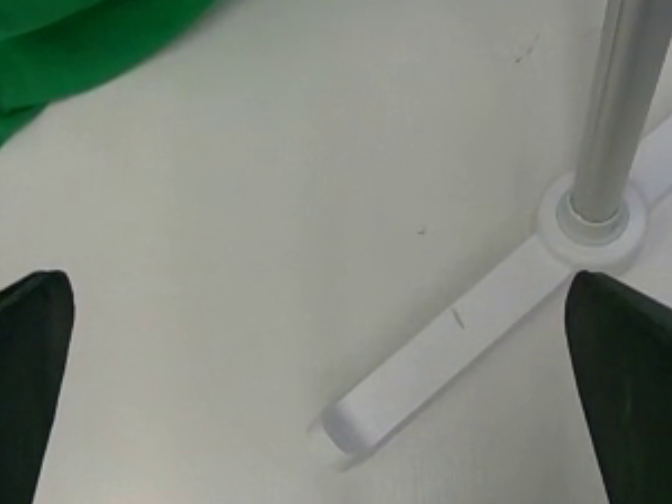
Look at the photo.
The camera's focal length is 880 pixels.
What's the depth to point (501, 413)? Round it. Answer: 0.46m
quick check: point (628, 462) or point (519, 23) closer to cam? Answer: Point (628, 462)
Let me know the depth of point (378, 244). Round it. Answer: 0.50m
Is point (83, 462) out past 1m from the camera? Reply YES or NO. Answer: NO
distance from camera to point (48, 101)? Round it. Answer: 0.55m
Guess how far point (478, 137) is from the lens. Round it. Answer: 0.51m
